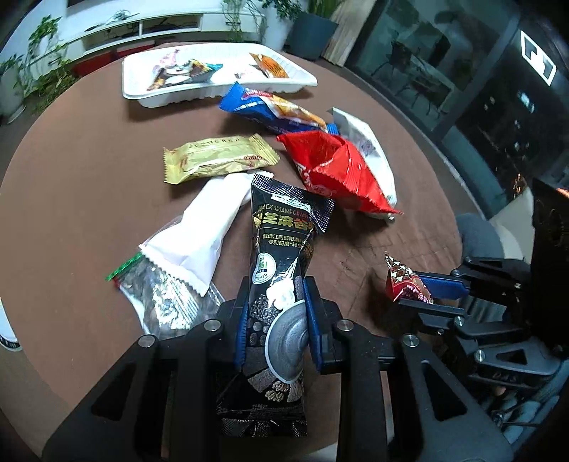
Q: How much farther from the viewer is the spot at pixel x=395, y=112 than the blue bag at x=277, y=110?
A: Approx. 1931 millimetres
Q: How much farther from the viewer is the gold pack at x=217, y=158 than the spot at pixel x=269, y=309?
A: Approx. 87 millimetres
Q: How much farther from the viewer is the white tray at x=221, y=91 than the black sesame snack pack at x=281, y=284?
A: Approx. 133 millimetres
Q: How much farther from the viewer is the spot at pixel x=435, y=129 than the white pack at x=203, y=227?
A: Approx. 1883 millimetres
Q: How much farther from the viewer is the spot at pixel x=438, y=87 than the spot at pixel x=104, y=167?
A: Approx. 1603 millimetres
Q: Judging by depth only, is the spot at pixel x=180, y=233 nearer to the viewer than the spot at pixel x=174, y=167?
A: Yes
